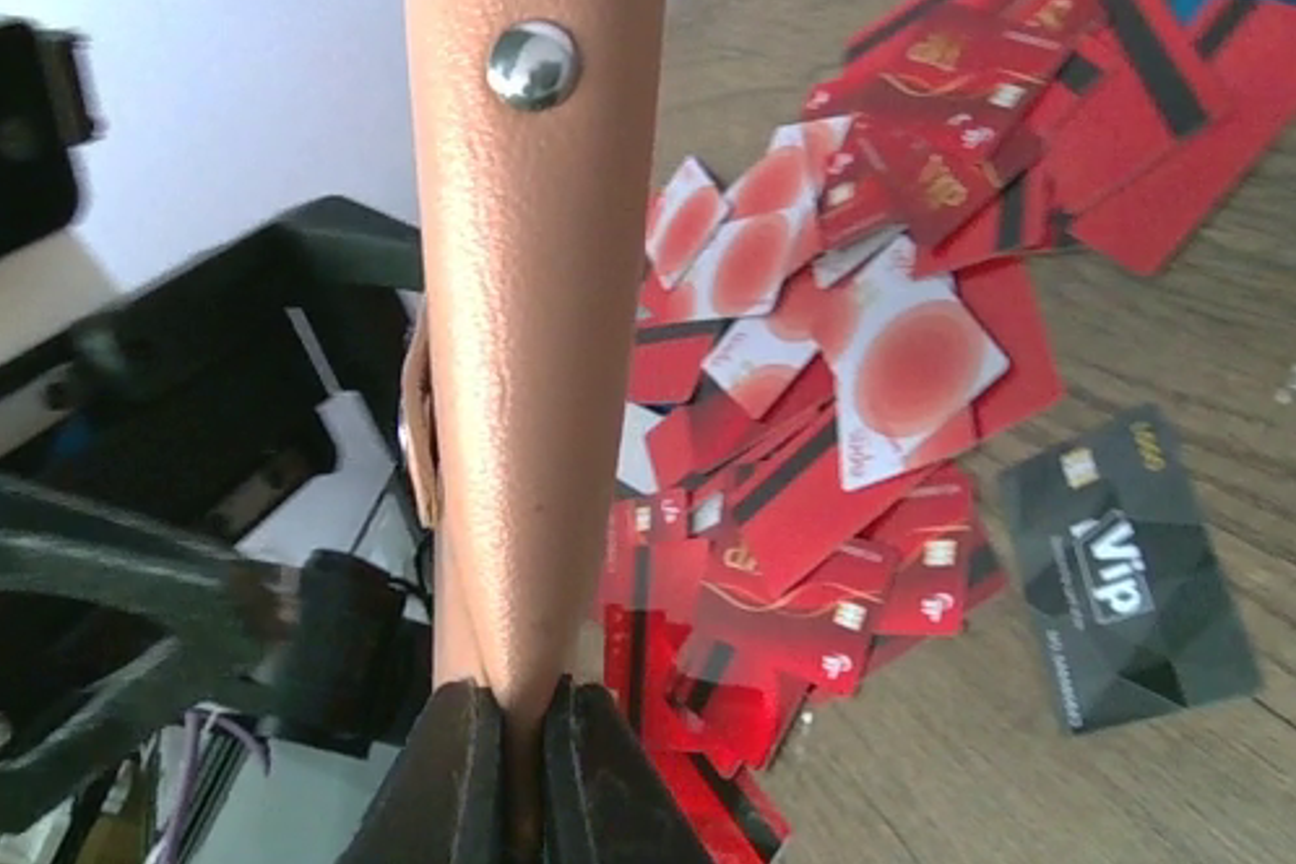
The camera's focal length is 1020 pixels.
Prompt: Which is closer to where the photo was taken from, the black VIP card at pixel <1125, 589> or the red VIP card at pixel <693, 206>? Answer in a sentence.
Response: Out of the black VIP card at pixel <1125, 589> and the red VIP card at pixel <693, 206>, closest to the camera is the black VIP card.

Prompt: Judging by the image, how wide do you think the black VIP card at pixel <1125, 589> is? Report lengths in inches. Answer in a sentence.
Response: For the black VIP card at pixel <1125, 589>, the width is 2.0 inches.

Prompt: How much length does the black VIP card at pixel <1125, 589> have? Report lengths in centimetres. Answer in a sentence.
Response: The physical length of the black VIP card at pixel <1125, 589> comes to roughly 8.2 centimetres.

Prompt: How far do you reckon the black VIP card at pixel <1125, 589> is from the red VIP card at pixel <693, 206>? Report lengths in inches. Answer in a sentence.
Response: The direct distance between the black VIP card at pixel <1125, 589> and the red VIP card at pixel <693, 206> works out to 12.5 inches.

